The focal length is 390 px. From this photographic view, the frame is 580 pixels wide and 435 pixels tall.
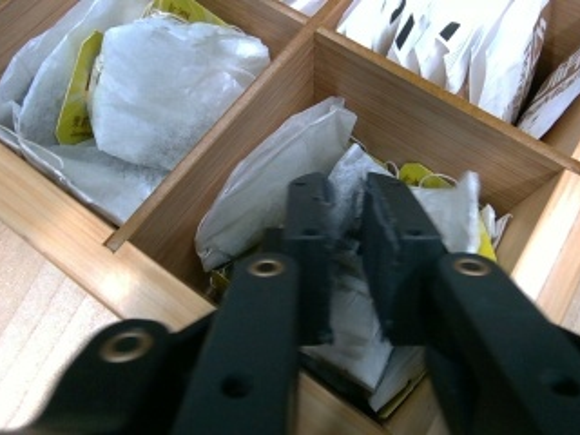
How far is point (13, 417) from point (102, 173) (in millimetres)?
96

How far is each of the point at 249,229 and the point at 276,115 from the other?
31 mm

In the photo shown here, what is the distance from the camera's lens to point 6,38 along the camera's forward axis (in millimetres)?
108

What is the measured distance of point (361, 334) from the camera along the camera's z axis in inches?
3.73

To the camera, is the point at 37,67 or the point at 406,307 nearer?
the point at 406,307

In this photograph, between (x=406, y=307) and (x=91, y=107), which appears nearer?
(x=406, y=307)

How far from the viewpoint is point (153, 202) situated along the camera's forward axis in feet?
0.279

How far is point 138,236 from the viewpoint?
0.084 m

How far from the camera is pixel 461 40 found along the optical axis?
0.101 metres

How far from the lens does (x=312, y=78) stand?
109mm

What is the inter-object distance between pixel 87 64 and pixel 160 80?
2.1 centimetres

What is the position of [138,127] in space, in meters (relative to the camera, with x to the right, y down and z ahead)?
(-0.041, -0.025, 0.111)

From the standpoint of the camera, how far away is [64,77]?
0.348 ft

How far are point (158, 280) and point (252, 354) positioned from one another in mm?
37

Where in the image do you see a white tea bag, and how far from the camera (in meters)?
(347, 167), 0.098 meters

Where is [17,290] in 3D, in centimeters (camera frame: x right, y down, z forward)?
(-10.3, 2.8, 15.6)

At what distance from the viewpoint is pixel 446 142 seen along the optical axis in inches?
3.87
